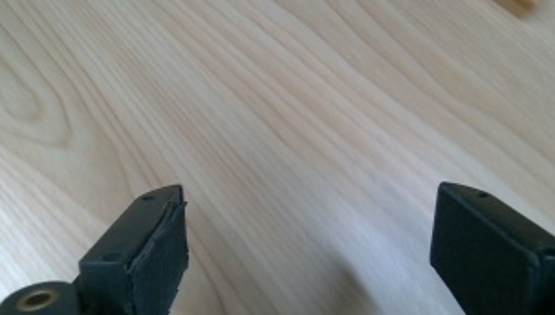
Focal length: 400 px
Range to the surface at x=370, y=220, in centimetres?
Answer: Roughly 13.5 cm.
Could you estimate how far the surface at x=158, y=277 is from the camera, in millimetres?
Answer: About 74 mm.
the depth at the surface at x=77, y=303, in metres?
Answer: The camera is 0.061 m from the surface at x=77, y=303.
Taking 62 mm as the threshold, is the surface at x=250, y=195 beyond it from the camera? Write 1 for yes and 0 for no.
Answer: 1
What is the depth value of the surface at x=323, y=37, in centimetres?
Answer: Estimated at 16.7 cm.
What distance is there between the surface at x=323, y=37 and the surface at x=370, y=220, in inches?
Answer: I'd say 3.1 in.
